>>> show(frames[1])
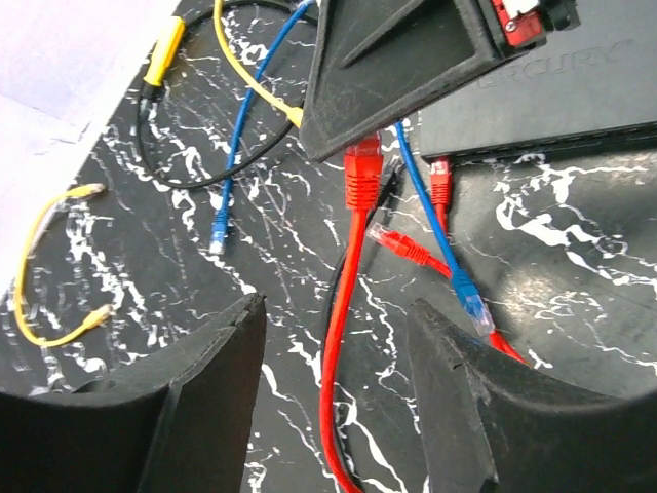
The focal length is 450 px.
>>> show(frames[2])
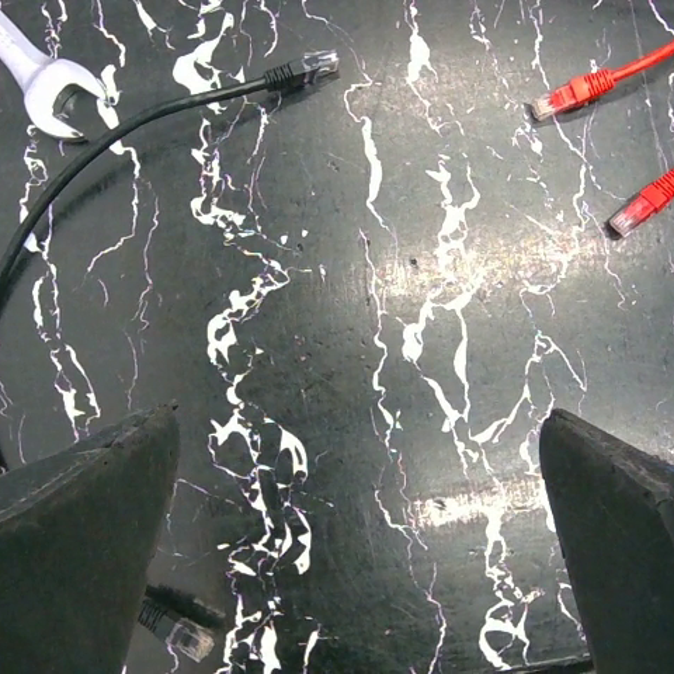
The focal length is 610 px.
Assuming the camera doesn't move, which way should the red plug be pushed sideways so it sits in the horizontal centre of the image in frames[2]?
Left
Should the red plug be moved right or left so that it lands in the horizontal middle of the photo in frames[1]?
Left
